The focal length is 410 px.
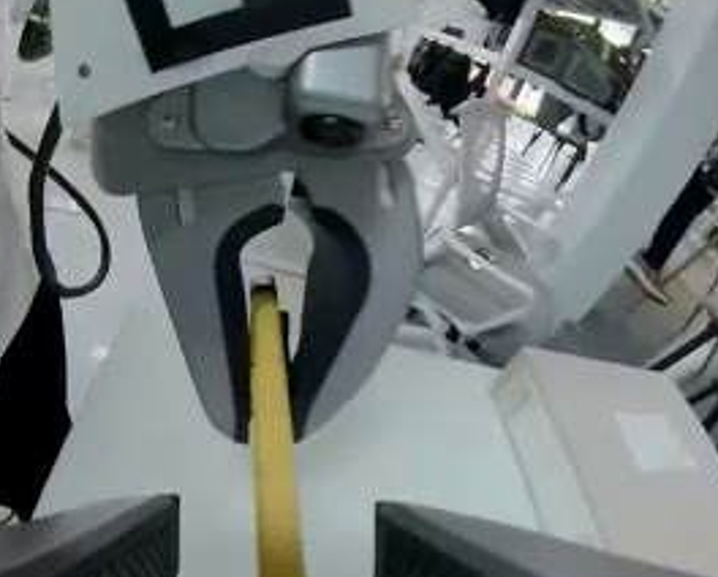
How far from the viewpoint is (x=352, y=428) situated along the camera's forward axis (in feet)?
0.971

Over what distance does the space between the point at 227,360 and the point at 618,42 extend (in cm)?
173.5

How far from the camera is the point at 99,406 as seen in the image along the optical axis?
223 millimetres

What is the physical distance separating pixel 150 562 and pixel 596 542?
28.4 centimetres

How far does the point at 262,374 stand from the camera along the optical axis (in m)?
0.135

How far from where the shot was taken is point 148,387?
0.821 feet

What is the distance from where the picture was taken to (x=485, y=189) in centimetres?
133.8

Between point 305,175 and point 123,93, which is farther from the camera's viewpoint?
point 305,175

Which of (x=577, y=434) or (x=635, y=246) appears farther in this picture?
(x=635, y=246)

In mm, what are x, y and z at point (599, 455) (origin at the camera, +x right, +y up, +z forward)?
(188, -125, 288)

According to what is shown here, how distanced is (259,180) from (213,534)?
197mm

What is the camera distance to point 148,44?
76 mm

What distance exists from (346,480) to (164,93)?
251mm

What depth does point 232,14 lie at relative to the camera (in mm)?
78

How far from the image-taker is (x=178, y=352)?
0.283 metres

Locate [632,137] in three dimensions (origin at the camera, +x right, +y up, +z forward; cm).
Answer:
(90.7, 48.8, 122.3)

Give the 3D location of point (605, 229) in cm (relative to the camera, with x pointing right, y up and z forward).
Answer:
(85.5, 20.2, 135.2)

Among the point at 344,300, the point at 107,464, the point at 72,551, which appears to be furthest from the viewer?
the point at 107,464

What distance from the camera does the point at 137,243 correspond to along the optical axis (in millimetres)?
1450

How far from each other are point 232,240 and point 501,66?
1.429 metres

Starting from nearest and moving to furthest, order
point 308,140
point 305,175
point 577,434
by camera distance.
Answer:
point 308,140, point 305,175, point 577,434

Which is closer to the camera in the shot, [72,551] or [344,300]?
[72,551]

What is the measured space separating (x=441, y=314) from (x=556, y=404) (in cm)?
85.0
